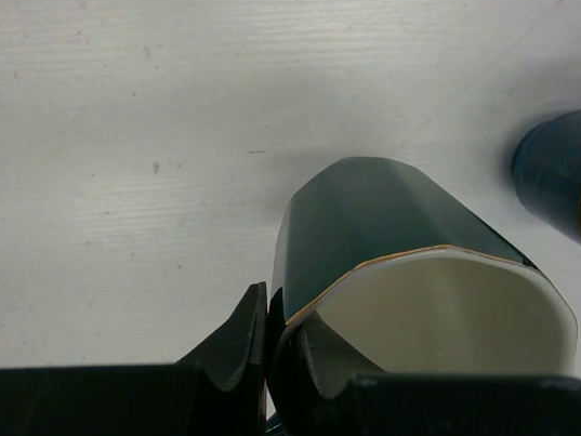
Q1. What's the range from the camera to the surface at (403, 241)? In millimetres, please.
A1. 112 mm

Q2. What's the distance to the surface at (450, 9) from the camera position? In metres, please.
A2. 0.229 m

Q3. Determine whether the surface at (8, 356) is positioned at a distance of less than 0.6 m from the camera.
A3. yep

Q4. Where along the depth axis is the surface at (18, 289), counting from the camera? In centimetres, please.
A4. 28.6 cm

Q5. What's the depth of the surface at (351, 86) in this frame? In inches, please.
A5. 9.5 in

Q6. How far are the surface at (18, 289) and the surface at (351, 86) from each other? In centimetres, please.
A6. 25.7 cm

